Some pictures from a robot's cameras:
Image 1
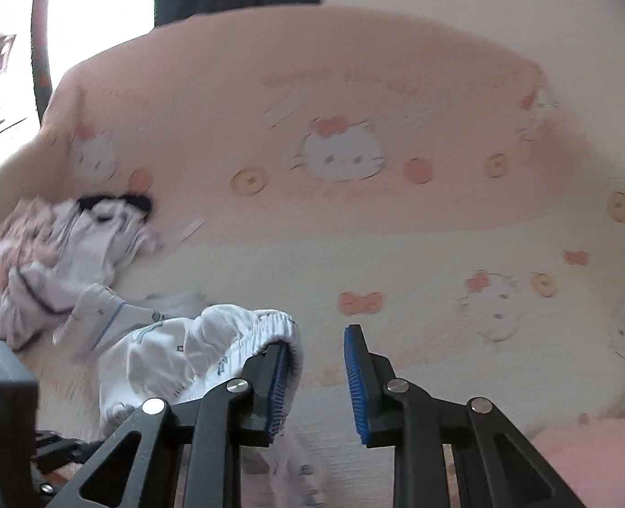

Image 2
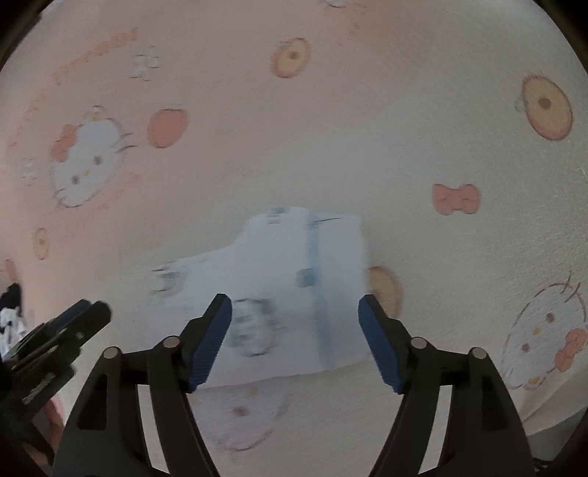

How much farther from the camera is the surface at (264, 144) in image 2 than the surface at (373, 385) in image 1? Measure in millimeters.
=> 144 mm
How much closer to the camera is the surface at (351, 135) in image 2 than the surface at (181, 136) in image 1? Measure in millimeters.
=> 308 mm
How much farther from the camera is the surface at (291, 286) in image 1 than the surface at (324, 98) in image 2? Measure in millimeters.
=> 133 mm
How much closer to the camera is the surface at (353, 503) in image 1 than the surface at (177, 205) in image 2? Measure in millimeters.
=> 76 mm
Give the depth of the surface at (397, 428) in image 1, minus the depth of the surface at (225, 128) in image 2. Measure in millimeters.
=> -163 mm
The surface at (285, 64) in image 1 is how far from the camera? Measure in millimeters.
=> 464 mm
